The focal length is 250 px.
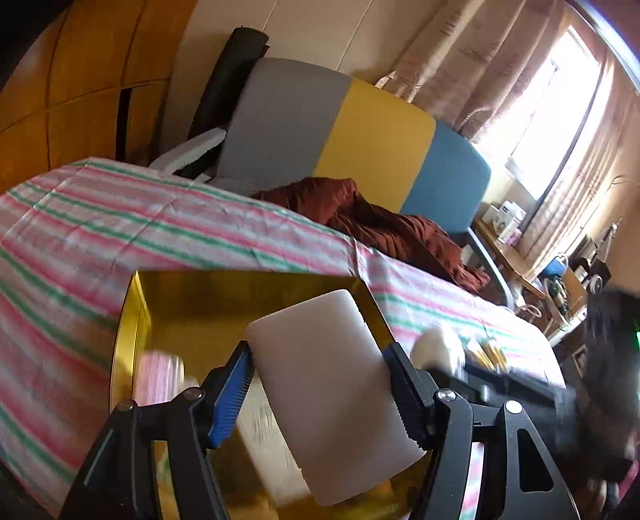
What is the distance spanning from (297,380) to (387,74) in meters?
1.220

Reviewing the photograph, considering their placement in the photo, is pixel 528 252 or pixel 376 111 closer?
pixel 376 111

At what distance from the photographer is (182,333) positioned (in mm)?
232

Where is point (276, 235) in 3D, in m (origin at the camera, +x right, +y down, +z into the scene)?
(-0.071, -0.076, 0.403)

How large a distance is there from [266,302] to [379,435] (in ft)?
0.764

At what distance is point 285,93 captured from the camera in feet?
2.313

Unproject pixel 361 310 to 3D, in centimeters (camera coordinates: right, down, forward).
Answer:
(5.4, 3.8, 30.9)

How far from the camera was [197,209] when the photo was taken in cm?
37.7

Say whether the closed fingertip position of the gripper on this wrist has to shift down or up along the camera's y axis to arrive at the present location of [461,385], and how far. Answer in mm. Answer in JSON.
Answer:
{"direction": "down", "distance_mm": 28}

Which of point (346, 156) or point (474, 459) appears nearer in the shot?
point (474, 459)

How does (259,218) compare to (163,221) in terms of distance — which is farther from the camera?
(259,218)

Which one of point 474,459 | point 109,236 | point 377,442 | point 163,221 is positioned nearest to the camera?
point 377,442

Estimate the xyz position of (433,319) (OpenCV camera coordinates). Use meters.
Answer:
(0.210, 0.070, 0.411)

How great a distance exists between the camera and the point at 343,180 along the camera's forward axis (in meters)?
0.579

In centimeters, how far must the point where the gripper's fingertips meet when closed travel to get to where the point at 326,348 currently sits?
2.3

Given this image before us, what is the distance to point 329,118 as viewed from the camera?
75.7 centimetres

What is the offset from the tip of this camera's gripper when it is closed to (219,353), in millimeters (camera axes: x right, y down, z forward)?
(-104, 41, 104)

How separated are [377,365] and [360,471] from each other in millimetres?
51

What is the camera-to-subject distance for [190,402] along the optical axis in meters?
0.068

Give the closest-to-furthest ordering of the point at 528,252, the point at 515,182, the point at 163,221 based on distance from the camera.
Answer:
the point at 163,221 → the point at 515,182 → the point at 528,252

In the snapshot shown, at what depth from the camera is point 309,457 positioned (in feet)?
0.282

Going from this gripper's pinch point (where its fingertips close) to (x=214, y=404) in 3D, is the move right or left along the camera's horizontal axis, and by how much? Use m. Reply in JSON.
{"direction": "left", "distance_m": 0.035}

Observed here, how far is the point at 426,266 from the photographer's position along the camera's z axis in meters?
0.576

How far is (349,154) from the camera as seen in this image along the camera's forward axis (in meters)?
0.826

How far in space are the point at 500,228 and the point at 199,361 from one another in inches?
59.75

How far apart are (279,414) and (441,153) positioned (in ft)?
3.490

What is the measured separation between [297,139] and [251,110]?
21.8 cm
